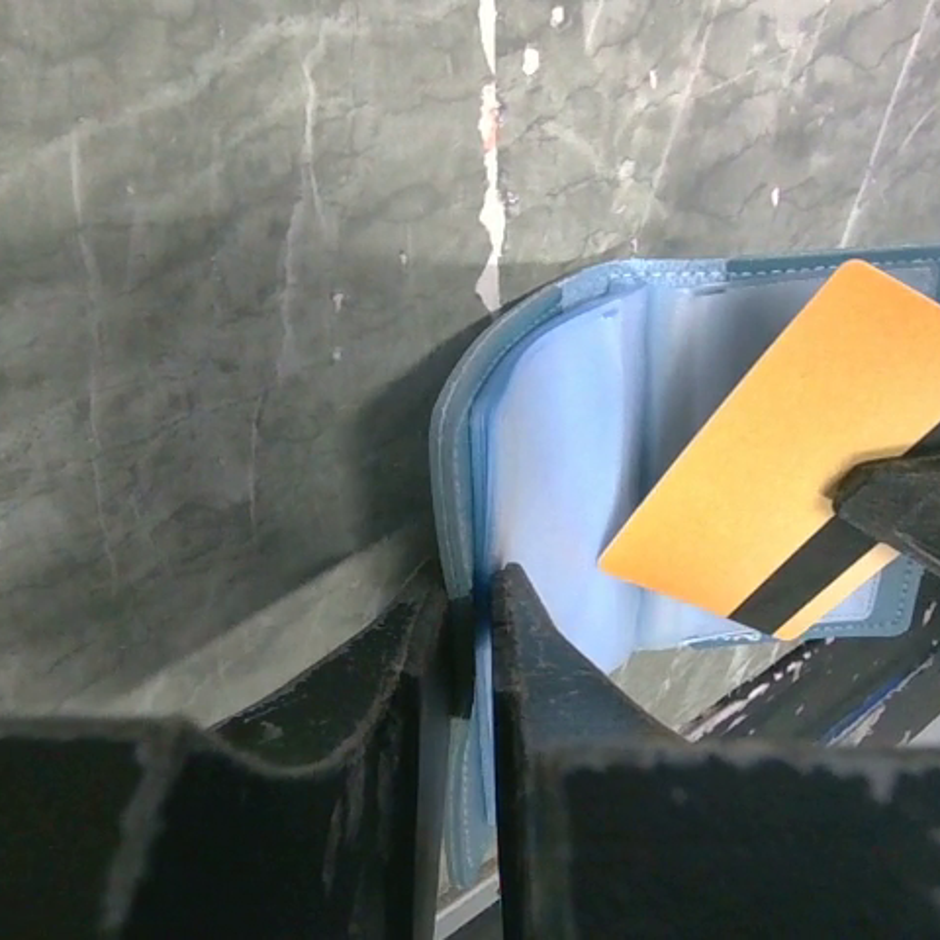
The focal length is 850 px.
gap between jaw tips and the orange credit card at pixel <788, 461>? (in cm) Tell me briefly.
Straight-line range from the fingertips to the orange credit card at pixel <788, 461>: 6.5cm.
